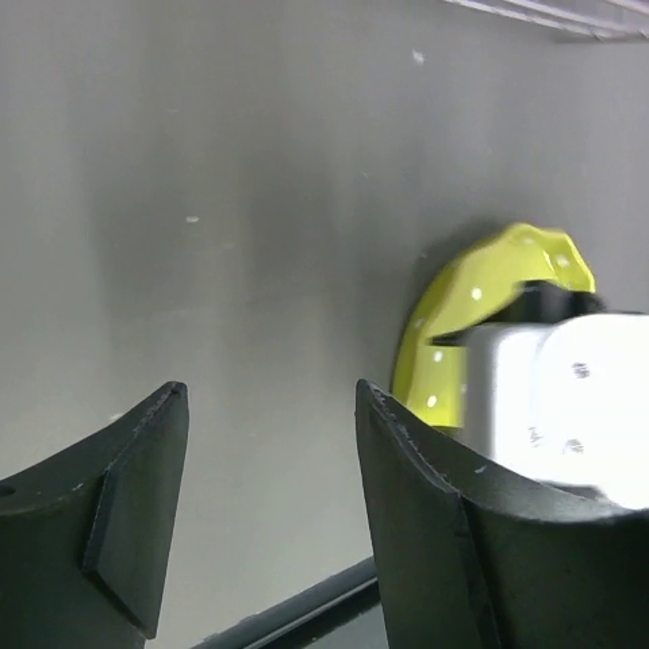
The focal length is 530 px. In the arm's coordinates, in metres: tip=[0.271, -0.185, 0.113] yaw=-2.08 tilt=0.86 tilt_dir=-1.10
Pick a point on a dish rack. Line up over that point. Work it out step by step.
Dish rack: pixel (576, 20)
Where the gripper would land: (149, 333)
Error right in the image ≈ 0.289 m
Error up in the image ≈ 0.175 m
Image right, in the arm's axes = (cos(yaw), sin(yaw)) = (cos(-2.08), sin(-2.08)) = (-0.487, -0.873)
Image up, in the arm's axes = (-sin(yaw), cos(yaw)) = (0.873, -0.487)
Move = error right · image right + error up · image up = 0.289 · (-0.487, -0.873) + 0.175 · (0.873, -0.487) = (0.012, -0.338) m
Goal = tip + move = (0.271, -0.185) + (0.012, -0.338) = (0.283, -0.523) m
Distance to move = √(0.012² + (-0.338)²) = 0.338 m
Lined up to begin with (within 0.02 m)? 0.338 ≥ 0.02, so no
